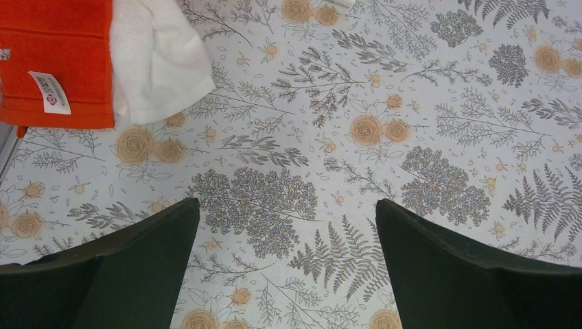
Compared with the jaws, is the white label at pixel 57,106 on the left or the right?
left
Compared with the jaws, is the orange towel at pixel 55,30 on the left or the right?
left
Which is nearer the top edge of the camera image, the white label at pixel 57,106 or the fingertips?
The white label at pixel 57,106.
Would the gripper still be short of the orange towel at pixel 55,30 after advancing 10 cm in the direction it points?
Yes.
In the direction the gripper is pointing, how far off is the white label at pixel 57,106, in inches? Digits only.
7.1
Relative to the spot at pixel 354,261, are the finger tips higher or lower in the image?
Higher.
